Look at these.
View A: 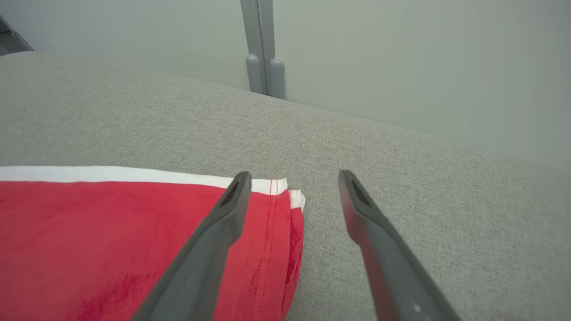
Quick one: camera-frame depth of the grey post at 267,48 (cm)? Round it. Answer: 55 cm.
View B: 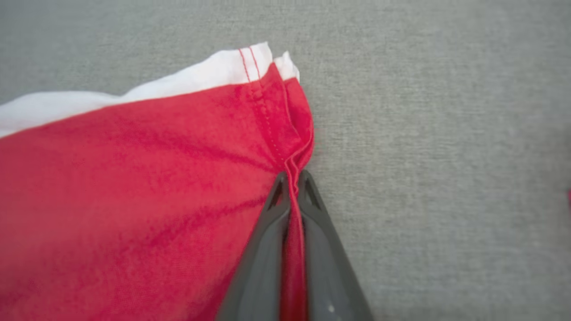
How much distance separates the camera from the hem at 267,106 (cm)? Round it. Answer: 10 cm.
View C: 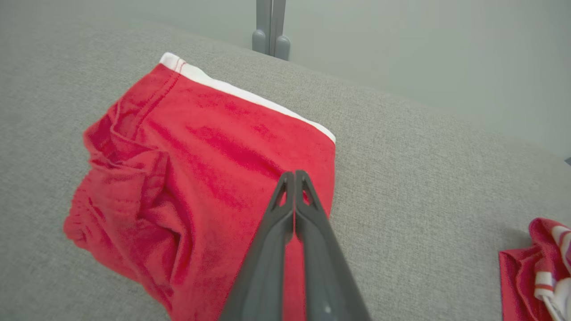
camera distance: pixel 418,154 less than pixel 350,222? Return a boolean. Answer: False
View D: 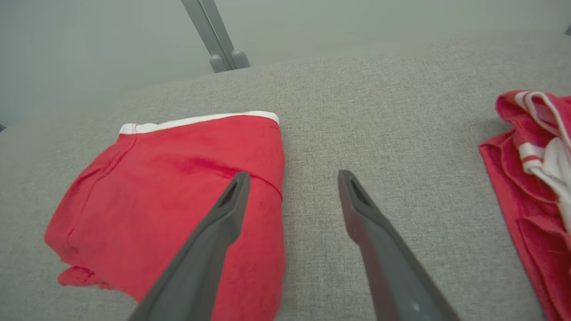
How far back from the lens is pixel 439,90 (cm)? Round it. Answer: 22 cm.
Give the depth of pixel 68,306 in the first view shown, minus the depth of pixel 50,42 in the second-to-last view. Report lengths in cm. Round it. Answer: -13 cm.
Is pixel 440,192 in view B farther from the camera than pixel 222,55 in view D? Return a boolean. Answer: False
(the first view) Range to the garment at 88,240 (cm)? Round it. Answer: 16 cm.
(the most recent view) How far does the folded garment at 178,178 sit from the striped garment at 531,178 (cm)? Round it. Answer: 25 cm.
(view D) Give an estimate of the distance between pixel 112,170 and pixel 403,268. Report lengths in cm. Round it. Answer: 21 cm.
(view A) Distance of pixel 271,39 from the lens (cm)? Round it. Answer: 53 cm.
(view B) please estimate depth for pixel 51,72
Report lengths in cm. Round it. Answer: 14 cm.
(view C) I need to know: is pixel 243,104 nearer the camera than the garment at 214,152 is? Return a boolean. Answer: False
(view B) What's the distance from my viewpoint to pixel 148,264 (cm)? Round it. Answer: 9 cm.
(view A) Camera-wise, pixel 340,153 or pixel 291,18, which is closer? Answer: Pixel 340,153.
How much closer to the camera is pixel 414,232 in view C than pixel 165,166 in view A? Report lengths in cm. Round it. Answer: 3 cm.
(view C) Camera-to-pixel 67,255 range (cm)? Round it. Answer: 14 cm.
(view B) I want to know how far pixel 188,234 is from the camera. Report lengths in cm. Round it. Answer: 9 cm.
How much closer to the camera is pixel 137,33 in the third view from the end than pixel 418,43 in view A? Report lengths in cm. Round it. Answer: 29 cm.
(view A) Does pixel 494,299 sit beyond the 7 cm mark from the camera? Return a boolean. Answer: True
